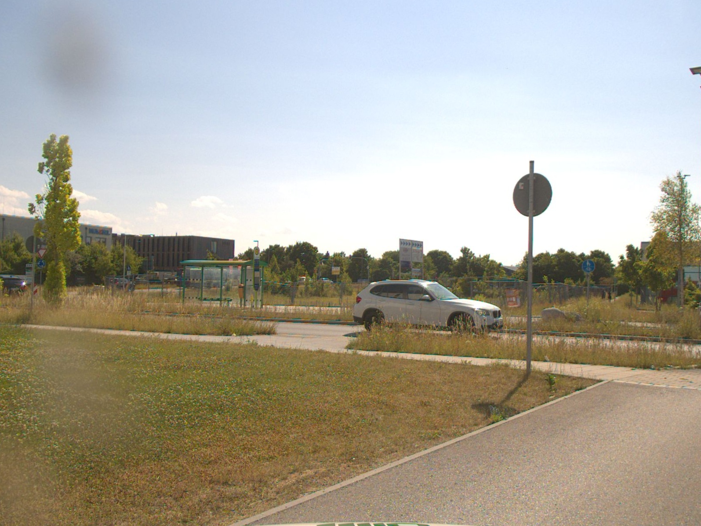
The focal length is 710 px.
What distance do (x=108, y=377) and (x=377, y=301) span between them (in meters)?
12.9

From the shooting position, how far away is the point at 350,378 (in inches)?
361

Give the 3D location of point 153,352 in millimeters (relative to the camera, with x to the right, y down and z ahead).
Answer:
(-3098, 1346, 11082)

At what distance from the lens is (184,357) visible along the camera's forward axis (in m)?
10.6

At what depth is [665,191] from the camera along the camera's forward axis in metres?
34.4

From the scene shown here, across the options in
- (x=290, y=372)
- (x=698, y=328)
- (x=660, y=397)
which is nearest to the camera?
(x=660, y=397)

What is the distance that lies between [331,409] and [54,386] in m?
3.25

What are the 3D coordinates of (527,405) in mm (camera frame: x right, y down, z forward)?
(1952, 1499, 7883)

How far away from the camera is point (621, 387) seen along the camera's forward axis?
9192 millimetres

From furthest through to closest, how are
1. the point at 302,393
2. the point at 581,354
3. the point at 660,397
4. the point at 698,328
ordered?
the point at 698,328 → the point at 581,354 → the point at 660,397 → the point at 302,393

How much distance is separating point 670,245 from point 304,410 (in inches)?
1212

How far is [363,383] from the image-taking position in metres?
8.82

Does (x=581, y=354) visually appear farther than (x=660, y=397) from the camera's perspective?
Yes

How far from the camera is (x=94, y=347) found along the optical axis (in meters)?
12.1

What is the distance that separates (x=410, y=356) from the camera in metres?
13.3

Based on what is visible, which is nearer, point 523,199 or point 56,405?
point 56,405

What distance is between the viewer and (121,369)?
9.36m

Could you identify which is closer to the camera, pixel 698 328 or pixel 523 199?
pixel 523 199

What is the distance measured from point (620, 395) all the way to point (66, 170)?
20.4 m

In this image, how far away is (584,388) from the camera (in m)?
9.15

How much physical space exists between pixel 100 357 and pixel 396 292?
1214 centimetres

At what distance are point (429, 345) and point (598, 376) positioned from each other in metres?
5.37

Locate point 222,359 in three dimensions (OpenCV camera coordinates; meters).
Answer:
(-1.95, 1.39, 10.75)
